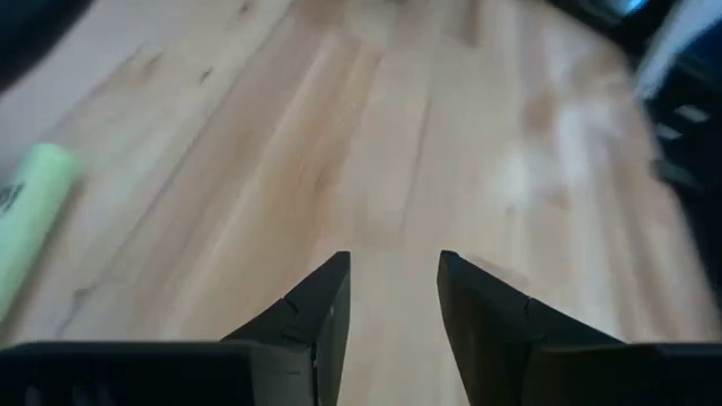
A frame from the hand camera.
**Along the tool's pointing axis, how far past the tip is the pale green marker (cm)? A rough figure will do. Spell it out.**
four centimetres

**Should the TCP slide left or right to align with the pale green marker?**
left

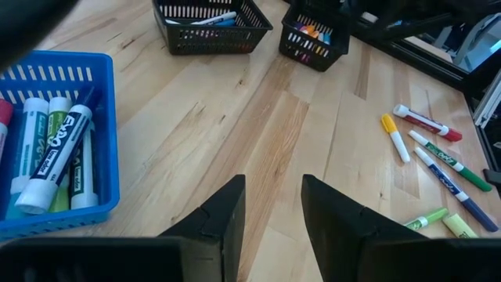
**Along the tool's pointing axis, how far past the tip is the blue basket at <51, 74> (cm)? A rough figure will do. Spell it out.**
fourteen centimetres

**Should the TCP slide left or right to align with the green marker at <421, 222>?**
right

